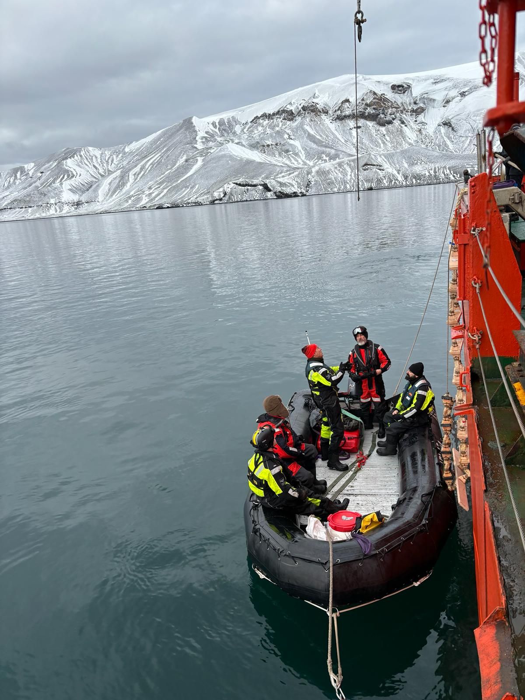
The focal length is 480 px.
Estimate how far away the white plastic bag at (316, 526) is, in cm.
592.2
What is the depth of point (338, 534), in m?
5.785
